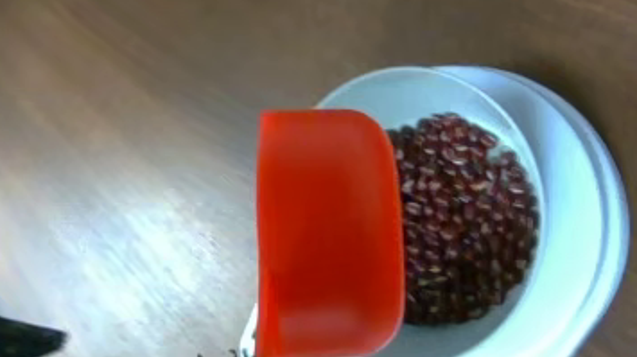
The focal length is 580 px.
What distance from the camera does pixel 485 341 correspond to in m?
0.210

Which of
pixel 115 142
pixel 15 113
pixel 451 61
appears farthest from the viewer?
pixel 15 113

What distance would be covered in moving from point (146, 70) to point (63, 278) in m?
0.209

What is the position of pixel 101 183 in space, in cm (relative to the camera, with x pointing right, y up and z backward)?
(-19.0, -0.5, -49.5)

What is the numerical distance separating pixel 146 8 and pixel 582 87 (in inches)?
13.59

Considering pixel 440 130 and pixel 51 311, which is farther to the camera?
pixel 51 311

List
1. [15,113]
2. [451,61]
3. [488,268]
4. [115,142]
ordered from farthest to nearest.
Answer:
[15,113] > [115,142] > [451,61] > [488,268]

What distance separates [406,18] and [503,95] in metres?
0.098

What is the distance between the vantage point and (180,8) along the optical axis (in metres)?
0.451

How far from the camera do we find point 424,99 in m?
0.261

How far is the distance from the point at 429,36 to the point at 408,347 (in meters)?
0.171

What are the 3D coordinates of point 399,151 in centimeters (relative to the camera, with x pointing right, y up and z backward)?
(3.7, 1.3, -27.8)

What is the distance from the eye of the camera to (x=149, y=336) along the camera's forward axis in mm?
443

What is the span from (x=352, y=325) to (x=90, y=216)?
0.456 m

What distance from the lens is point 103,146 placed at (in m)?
0.497

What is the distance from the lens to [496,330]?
0.689ft

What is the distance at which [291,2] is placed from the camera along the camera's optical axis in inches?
15.23

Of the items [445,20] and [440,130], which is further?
[445,20]

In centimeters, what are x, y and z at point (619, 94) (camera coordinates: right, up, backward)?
(13.5, 3.8, -27.1)

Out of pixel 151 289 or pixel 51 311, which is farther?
pixel 51 311

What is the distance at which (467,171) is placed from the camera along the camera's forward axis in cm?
26.2

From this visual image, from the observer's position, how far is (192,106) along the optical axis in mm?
434

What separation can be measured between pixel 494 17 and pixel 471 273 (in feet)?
0.448
